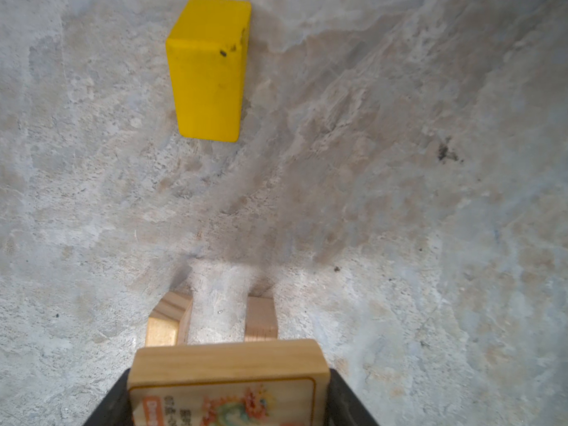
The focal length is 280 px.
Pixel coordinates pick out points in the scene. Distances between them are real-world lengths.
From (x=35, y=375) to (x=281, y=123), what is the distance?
0.646ft

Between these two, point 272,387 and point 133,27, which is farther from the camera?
point 133,27

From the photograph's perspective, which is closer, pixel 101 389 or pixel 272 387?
pixel 272 387

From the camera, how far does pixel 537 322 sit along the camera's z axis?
16.4 centimetres

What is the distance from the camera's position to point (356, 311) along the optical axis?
0.154 metres

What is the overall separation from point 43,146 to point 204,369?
13.5cm

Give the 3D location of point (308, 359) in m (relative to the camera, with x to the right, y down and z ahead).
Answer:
(0.007, 0.043, 0.088)

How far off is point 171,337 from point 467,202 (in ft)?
0.494

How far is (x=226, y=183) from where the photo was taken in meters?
0.139

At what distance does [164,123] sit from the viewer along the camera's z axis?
0.434 ft

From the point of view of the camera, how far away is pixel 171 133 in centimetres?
13.3

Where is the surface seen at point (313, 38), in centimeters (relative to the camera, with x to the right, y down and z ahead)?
(1.2, -7.4, 13.6)

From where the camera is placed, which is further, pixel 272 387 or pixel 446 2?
pixel 446 2

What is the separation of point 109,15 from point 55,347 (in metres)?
0.170

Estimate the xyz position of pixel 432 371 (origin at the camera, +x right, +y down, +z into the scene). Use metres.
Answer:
(0.077, 0.079, 0.163)

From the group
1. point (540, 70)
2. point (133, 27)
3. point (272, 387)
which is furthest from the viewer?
point (540, 70)

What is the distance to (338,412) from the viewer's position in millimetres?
74

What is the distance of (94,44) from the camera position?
0.408ft

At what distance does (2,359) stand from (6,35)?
170 millimetres

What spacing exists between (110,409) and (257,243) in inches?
3.65

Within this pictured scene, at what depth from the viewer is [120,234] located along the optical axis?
136 millimetres

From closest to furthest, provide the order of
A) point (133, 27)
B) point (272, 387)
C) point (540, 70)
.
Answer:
point (272, 387)
point (133, 27)
point (540, 70)

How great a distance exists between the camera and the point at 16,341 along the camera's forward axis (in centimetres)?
13.6
